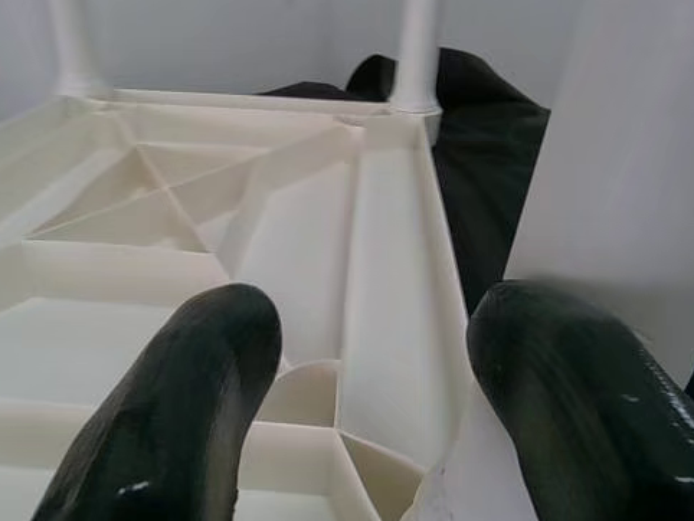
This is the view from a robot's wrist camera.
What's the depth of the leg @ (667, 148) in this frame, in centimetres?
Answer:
8.0
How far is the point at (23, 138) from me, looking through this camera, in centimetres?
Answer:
36.8
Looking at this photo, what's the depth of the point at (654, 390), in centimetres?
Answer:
6.5
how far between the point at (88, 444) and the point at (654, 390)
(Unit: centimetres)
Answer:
6.2
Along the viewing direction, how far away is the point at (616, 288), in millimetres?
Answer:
88
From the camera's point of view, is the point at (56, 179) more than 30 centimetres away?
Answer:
Yes
